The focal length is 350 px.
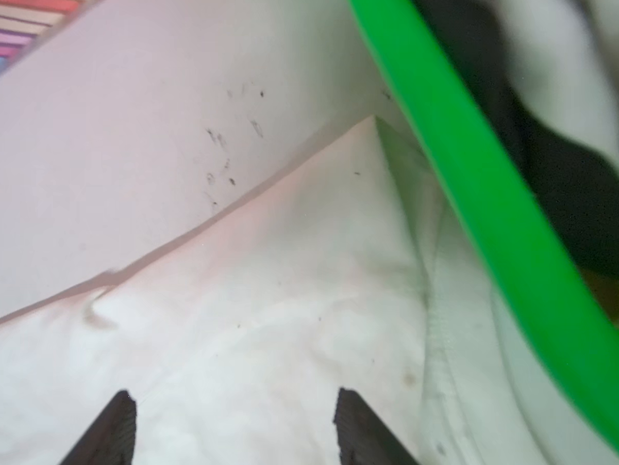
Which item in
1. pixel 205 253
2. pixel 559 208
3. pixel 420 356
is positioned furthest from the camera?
pixel 205 253

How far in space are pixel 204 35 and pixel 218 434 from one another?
23.2 cm

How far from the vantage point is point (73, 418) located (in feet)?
0.635

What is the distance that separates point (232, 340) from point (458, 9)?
0.165 metres

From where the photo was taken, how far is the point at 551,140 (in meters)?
0.103

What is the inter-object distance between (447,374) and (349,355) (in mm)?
42

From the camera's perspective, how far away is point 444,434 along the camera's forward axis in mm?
174

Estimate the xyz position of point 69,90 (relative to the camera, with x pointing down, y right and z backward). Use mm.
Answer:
(-105, -188, -233)

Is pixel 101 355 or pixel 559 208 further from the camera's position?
pixel 101 355

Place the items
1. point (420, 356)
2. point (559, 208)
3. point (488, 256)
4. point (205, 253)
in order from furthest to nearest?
point (205, 253)
point (420, 356)
point (559, 208)
point (488, 256)

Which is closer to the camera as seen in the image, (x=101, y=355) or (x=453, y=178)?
(x=453, y=178)

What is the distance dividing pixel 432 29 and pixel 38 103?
0.953ft

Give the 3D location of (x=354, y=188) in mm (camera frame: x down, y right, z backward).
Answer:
(-22, 22, -194)

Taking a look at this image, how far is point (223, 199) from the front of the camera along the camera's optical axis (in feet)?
0.666

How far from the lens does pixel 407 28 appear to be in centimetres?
9.8

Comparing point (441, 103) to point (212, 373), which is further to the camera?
point (212, 373)

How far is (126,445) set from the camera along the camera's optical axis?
80 mm

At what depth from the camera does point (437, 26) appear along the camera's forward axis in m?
0.101

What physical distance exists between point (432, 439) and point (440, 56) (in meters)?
0.150

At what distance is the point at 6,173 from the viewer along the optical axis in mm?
231

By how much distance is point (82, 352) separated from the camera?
20.0 centimetres

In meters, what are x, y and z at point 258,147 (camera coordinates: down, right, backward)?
(-0.048, -0.032, -0.205)

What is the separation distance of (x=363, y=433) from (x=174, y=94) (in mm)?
214
